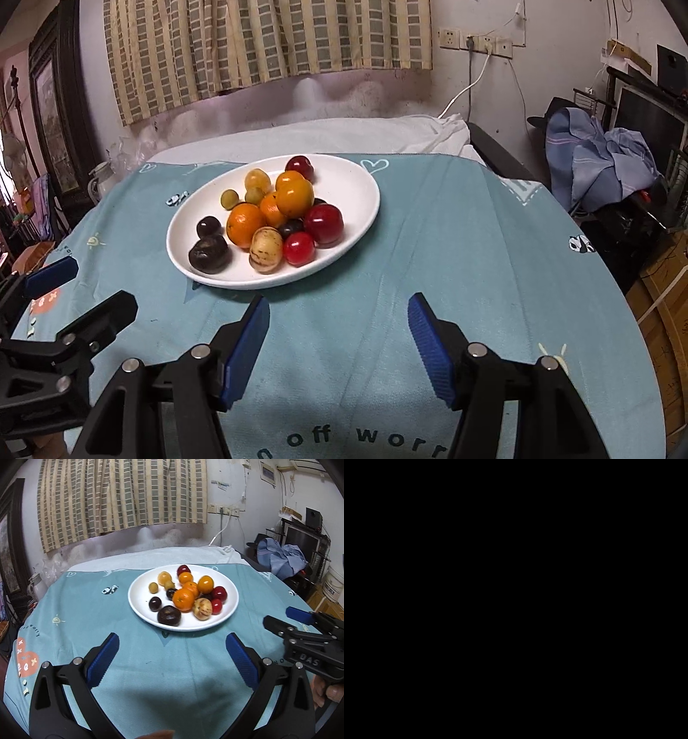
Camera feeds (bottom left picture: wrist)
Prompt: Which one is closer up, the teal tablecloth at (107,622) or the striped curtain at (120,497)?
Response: the teal tablecloth

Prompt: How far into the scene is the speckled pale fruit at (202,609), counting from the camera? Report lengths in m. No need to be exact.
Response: 0.24 m

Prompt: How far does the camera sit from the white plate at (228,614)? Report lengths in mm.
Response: 228 mm

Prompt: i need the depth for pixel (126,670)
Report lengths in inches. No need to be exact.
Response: 7 in

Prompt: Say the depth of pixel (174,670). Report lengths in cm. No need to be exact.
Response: 18 cm

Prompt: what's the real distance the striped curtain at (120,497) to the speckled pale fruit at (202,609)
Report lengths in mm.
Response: 898 mm

